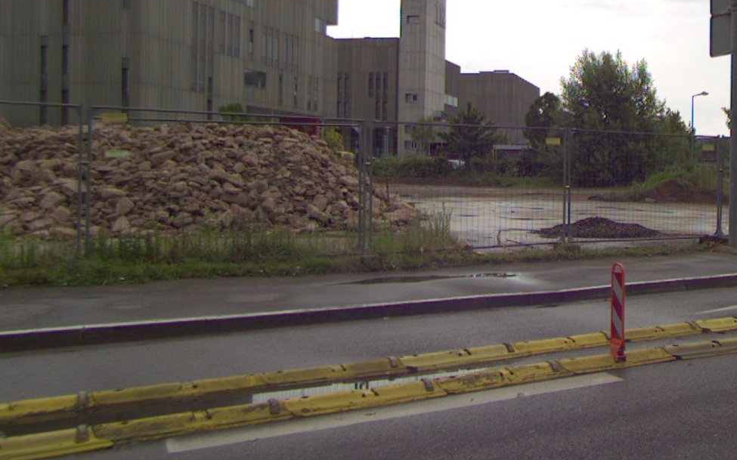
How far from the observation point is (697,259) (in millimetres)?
10548

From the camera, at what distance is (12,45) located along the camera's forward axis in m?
75.4

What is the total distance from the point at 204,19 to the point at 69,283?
7340 cm

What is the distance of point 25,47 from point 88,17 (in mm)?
7242

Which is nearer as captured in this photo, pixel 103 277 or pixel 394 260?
pixel 103 277

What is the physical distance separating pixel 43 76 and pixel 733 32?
7212 cm

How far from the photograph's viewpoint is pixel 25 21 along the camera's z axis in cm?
7446

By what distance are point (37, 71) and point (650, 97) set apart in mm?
56555

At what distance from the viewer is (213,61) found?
80.0m

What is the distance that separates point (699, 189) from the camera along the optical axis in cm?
2976

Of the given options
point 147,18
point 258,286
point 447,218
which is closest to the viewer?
point 258,286

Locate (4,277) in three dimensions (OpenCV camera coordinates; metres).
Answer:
(-3.86, 0.47, 9.11)

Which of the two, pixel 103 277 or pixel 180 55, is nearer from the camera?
pixel 103 277

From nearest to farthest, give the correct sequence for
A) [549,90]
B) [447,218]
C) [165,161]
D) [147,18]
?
[447,218] < [165,161] < [549,90] < [147,18]

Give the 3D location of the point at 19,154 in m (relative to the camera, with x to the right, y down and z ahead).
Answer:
(-7.04, -1.55, 17.03)

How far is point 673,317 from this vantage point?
7069 millimetres

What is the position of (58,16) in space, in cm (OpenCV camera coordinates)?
(-2745, -1871, 7283)

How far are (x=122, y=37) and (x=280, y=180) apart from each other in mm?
58956

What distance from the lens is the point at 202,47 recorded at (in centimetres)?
7835

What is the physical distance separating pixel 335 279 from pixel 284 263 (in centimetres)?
110

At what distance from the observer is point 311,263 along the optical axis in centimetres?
1015

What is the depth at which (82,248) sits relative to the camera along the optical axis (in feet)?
31.6
